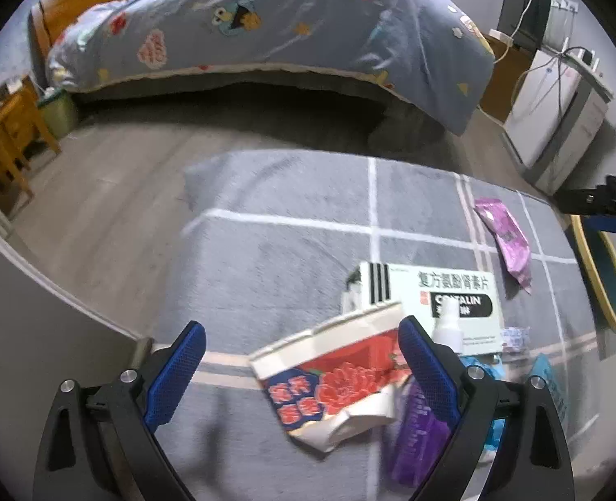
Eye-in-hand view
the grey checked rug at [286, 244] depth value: 8.0 inches
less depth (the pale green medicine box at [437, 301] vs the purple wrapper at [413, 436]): the purple wrapper
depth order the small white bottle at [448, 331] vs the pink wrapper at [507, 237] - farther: the pink wrapper
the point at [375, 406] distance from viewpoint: 4.3 inches
